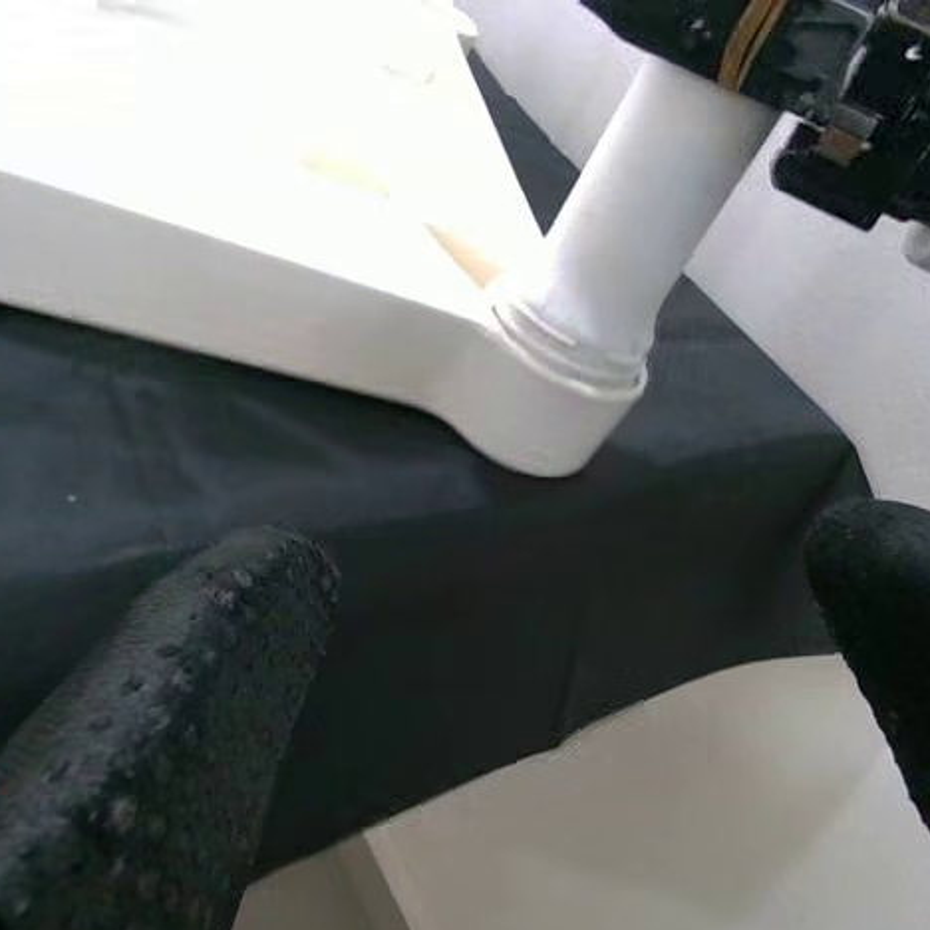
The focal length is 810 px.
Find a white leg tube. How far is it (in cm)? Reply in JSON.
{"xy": [682, 140], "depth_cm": 19.4}
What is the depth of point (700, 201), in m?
0.204
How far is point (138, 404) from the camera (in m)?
0.183
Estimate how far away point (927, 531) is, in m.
0.085
